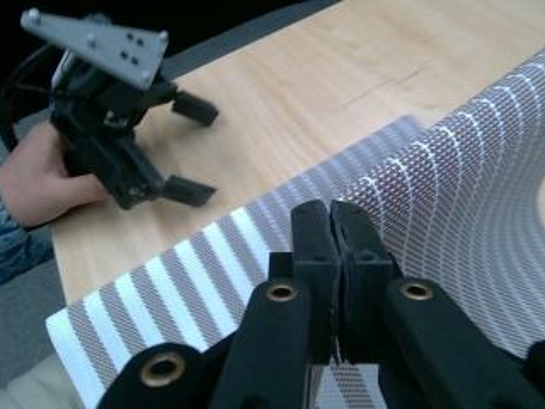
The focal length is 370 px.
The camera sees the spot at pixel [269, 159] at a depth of 335 millimeters.
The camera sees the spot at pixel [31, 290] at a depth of 1115 millimeters.
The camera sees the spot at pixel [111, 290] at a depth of 253 millimeters.
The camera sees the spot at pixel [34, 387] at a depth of 338 millimeters.
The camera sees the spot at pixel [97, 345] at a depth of 245 millimeters.
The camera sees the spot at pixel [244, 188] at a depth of 324 millimeters.
